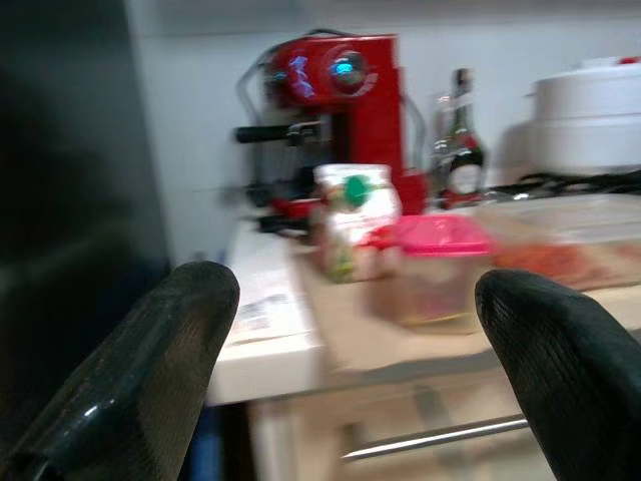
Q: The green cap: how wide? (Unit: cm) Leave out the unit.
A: 2.5
